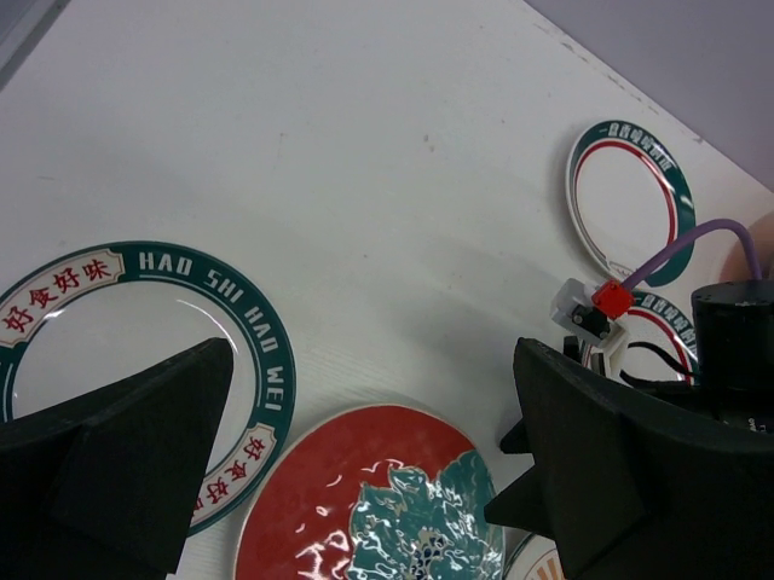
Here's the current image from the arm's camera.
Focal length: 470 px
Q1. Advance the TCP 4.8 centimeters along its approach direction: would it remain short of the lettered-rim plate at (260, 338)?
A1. Yes.

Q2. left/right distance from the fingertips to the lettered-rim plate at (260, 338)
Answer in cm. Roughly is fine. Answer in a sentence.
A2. The sideways correction needed to align the end effector with the lettered-rim plate at (260, 338) is 9 centimeters to the left.

